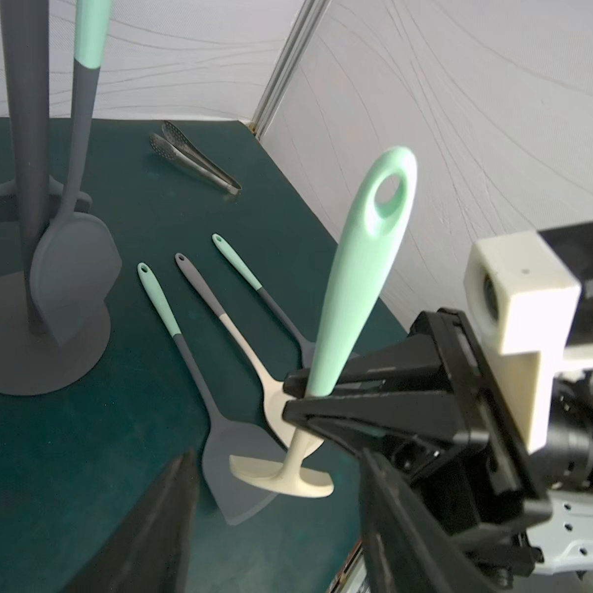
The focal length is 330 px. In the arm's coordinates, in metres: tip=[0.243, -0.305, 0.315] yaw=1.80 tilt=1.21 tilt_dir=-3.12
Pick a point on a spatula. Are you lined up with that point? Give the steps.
Spatula: pixel (360, 255)
Spot straight below the gripper: (122, 545)
Gap right in the picture ≈ 0.010 m
Gap up in the picture ≈ 0.053 m
Picture right, in the arm's axes = (cos(yaw), sin(yaw)) = (cos(1.80), sin(1.80)) = (-0.227, 0.974)
Picture up, in the arm's axes = (-sin(yaw), cos(yaw)) = (-0.974, -0.227)
Move = gap right × picture right + gap up × picture up = 0.010 × (-0.227, 0.974) + 0.053 × (-0.974, -0.227) = (-0.054, -0.002) m
New position = tip + move = (0.243, -0.305) + (-0.054, -0.002) = (0.189, -0.307) m
Distance to move = √((-0.054)² + (-0.002)²) = 0.054 m
Lined up (within 0.02 m)? 0.054 ≥ 0.02, so no
